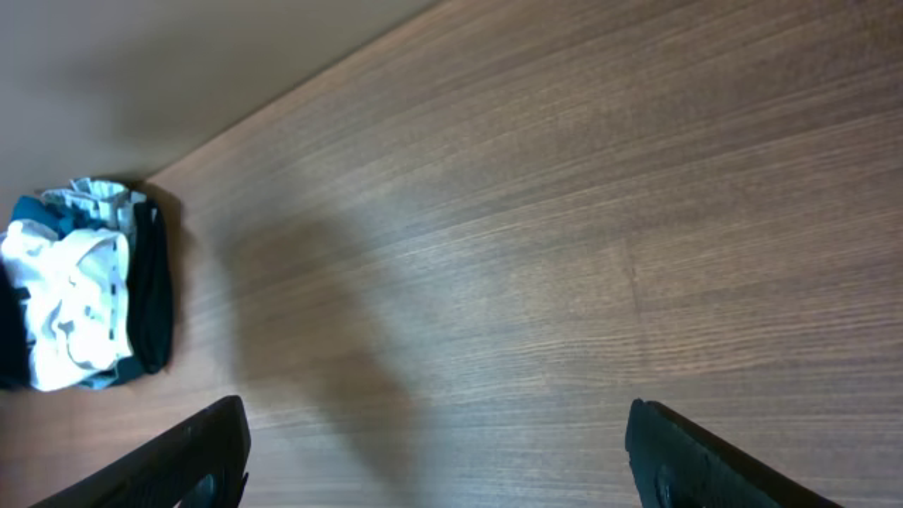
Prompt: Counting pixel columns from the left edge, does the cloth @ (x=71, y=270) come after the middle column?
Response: No

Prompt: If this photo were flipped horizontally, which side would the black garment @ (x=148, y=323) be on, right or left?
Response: Right

